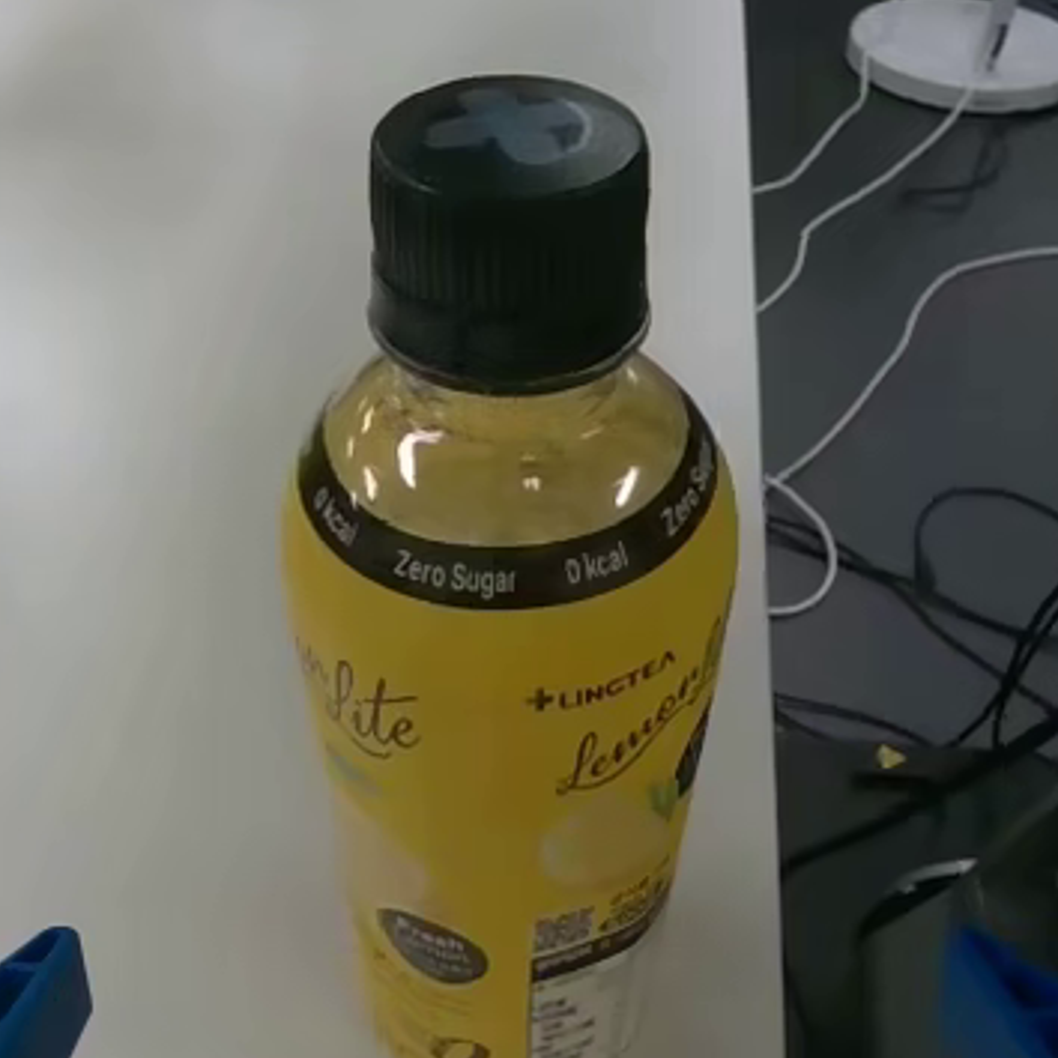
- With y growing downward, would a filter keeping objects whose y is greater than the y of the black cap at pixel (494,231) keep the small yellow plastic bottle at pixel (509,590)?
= yes
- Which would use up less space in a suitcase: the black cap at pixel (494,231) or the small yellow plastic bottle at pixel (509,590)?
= the black cap
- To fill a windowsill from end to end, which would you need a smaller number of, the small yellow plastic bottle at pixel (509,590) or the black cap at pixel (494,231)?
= the small yellow plastic bottle
